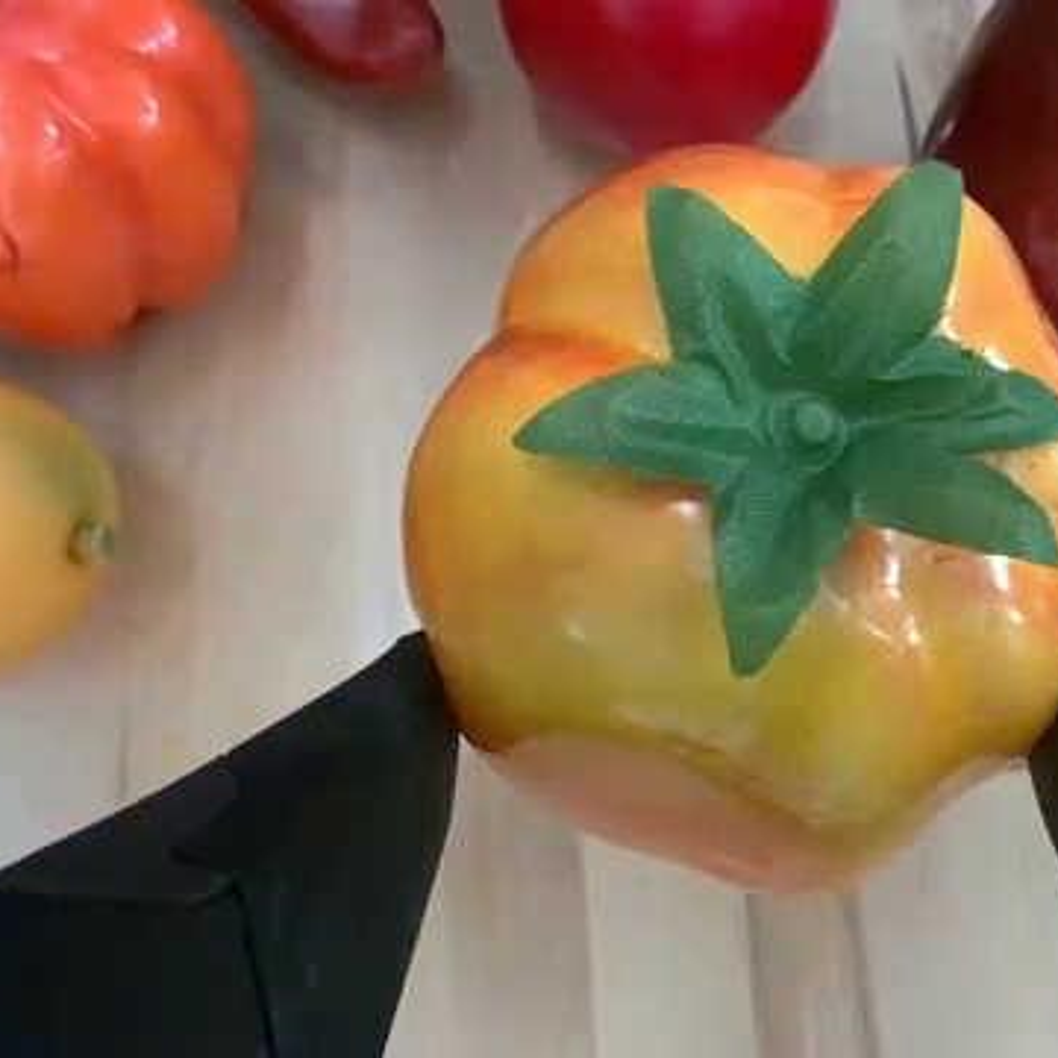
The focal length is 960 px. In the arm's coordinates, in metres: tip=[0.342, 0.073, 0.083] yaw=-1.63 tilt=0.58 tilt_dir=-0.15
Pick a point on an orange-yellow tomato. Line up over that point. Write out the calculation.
Orange-yellow tomato: at (765, 501)
Spot straight below the gripper: (766, 684)
Error right in the image ~ -0.005 m
Error up in the image ~ 0.014 m
Image right, in the arm's axes = (cos(yaw), sin(yaw)) = (cos(-1.63), sin(-1.63)) = (-0.059, -0.998)
Image up, in the arm's axes = (-sin(yaw), cos(yaw)) = (0.998, -0.059)
Move = error right * image right + error up * image up = -0.005 * (-0.059, -0.998) + 0.014 * (0.998, -0.059) = (0.014, 0.004) m
Target = tip + move = (0.342, 0.073) + (0.014, 0.004) = (0.356, 0.077) m
Length of the move = sqrt(0.014**2 + 0.004**2) = 0.015 m
Lined up already (within 0.02 m)? 0.015 < 0.02, so yes
